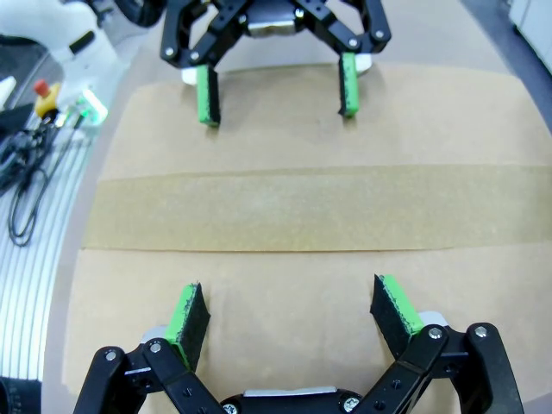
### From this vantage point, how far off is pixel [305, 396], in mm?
It's 82mm away.

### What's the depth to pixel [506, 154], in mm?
Close to 177mm.

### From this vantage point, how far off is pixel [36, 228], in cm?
About 50.4cm.

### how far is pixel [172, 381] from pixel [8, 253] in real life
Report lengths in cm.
Somewhere around 67.6cm.

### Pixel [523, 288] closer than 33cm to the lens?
yes

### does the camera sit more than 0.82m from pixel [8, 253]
no

